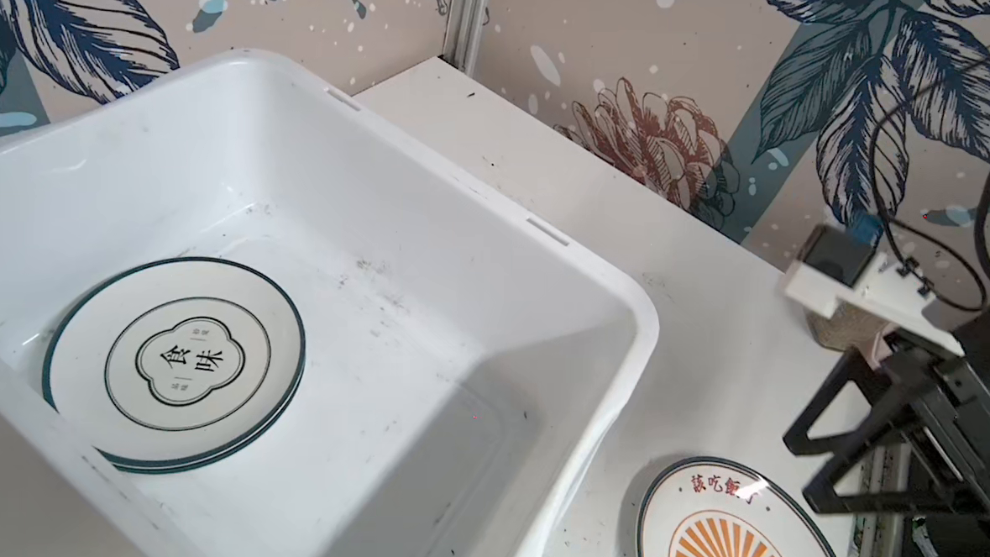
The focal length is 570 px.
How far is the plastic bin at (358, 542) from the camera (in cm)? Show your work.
True size: about 31.5 cm
Opposite edges: (105, 515), (447, 160)
Size in the image = sqrt((447 - 105)^2 + (515 - 160)^2) = 493 px
Distance from the camera = focal length * true size / size in the image = 570 * 31.5 / 493 = 36.4 cm
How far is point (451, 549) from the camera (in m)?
0.416
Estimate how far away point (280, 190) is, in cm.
56.5
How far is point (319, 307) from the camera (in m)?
0.523
